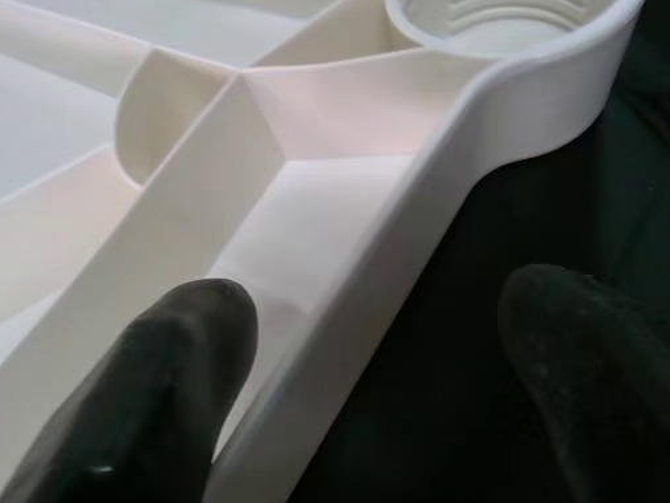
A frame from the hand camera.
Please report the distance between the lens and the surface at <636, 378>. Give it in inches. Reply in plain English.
I'd say 2.5 inches.
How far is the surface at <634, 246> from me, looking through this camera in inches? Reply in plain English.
About 5.3 inches.
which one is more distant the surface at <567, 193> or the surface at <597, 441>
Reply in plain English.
That's the surface at <567, 193>.
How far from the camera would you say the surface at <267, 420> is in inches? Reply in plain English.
The surface at <267, 420> sits about 3.4 inches away.
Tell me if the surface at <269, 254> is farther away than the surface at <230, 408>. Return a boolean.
True
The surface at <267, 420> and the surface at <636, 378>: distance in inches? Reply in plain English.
2.1 inches
